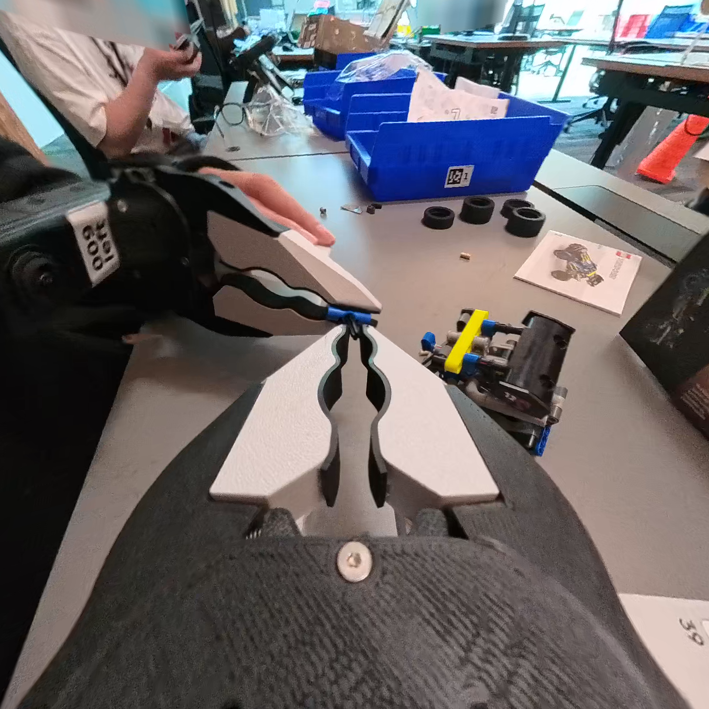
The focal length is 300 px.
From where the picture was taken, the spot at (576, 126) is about 362.4 centimeters away.
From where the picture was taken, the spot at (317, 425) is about 8.0 centimeters away.
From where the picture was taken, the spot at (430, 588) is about 4.7 centimeters away.
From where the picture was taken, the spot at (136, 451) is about 19.9 centimeters away.
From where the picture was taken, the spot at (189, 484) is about 6.5 centimeters away.
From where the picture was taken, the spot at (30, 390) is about 17.5 centimeters away.
